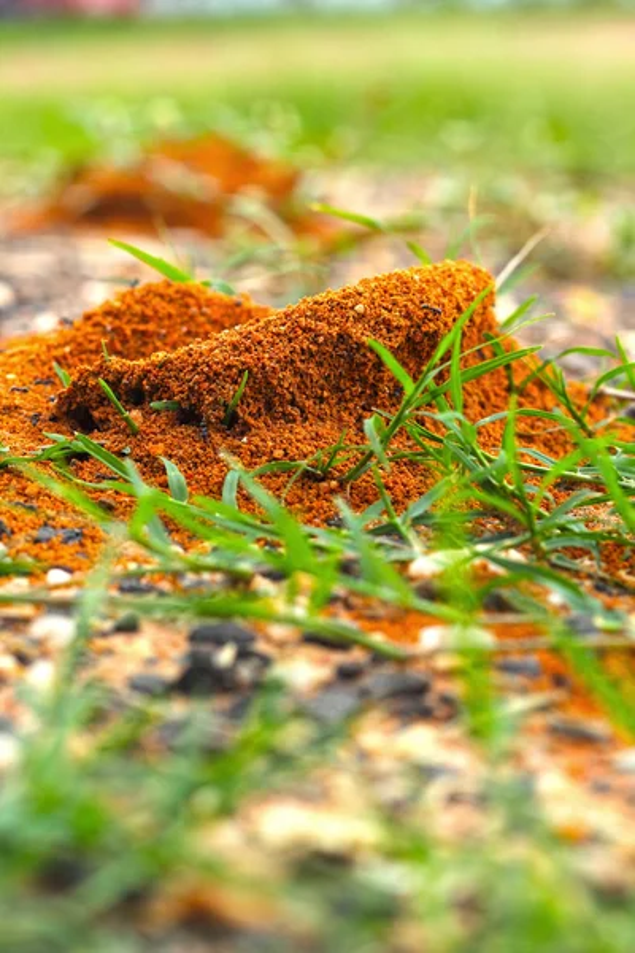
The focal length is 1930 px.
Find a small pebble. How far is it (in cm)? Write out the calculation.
Location: (396, 685)
Opposite edges: (362, 688), (429, 682)
Apparent size = sqrt((429 - 362)**2 + (688 - 682)**2) = 67 px
Actual size ~ 1.2 cm
Depth = focal length * actual size / apparent size = 1930 * 1.2 / 67 = 34.6 cm
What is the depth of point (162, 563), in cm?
38.0
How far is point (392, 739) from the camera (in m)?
0.33
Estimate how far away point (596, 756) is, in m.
0.33
